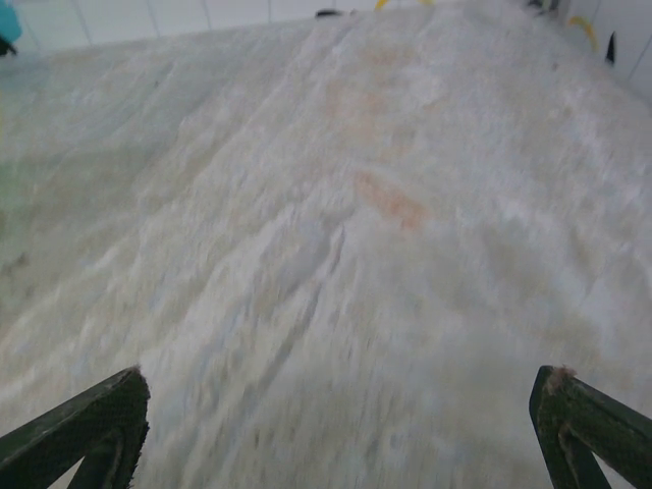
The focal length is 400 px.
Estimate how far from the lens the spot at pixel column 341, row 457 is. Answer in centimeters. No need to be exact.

13

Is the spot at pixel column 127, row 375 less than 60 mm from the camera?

No

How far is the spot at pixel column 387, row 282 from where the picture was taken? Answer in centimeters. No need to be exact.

18

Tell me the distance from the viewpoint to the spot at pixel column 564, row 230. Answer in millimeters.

192

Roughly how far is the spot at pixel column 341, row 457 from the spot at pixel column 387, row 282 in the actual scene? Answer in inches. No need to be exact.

3

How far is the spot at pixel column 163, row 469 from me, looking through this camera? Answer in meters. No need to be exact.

0.14

